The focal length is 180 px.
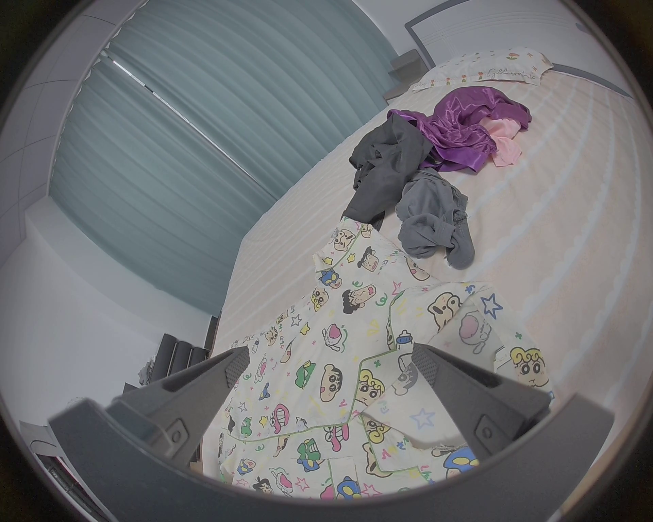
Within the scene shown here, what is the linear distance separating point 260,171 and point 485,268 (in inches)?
58.17

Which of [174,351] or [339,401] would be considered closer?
[339,401]

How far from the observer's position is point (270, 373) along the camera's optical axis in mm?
307

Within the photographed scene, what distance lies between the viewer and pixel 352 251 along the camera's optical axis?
34.8 cm

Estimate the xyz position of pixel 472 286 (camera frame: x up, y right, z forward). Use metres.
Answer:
(-0.026, 0.154, 0.152)

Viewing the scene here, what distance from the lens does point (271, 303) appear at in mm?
456

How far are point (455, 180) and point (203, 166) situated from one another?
1.575m

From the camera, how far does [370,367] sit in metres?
0.180

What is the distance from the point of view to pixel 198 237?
4.688 ft

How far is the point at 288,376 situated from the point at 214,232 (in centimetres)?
159.2

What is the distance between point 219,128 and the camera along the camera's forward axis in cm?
96.7

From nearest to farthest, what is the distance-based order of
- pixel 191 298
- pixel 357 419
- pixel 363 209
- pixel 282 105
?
pixel 357 419 → pixel 363 209 → pixel 282 105 → pixel 191 298

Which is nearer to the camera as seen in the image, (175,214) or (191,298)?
(175,214)

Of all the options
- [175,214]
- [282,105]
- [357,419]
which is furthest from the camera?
[175,214]

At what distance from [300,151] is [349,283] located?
4.296 ft

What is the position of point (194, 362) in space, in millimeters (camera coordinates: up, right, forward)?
(-1057, -1394, 1420)

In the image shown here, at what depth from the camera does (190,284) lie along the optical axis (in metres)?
1.691

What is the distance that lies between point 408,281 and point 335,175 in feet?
2.015

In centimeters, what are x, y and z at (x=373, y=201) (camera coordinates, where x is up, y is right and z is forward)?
(11.2, 8.8, 31.1)

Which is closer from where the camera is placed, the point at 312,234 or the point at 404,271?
the point at 404,271

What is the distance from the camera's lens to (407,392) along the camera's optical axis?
0.155 m

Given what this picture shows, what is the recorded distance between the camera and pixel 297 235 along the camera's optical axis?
23.50 inches

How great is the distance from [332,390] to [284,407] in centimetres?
10.3
